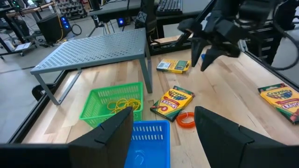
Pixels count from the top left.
The horizontal offset in the image from the tool tip to the green basket at (111, 104) is 128 millimeters to the left.
The remaining forward travel before the fingers are even with the green basket at (111, 104) is 306 millimeters.
